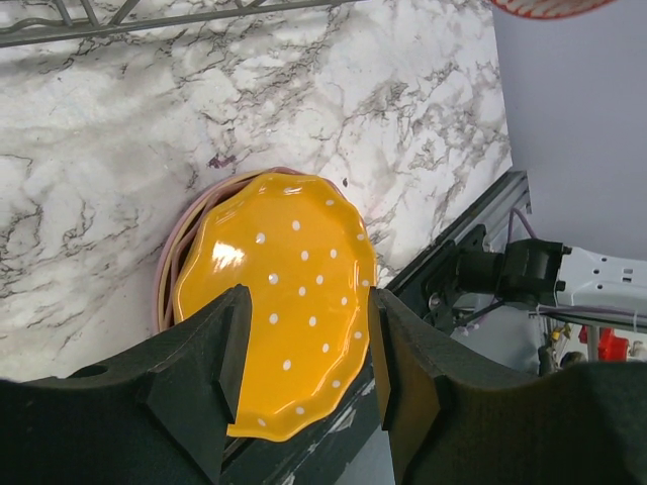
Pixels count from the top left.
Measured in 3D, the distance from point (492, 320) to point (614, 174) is 331 millimeters.
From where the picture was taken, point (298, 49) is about 363 millimeters away.
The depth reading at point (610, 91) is 630 millimeters.
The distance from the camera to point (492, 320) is 714 millimeters.
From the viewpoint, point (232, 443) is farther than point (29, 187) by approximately 115 millimeters.
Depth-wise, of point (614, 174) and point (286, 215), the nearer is point (286, 215).
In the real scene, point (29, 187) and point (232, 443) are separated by 252 millimeters, point to point.
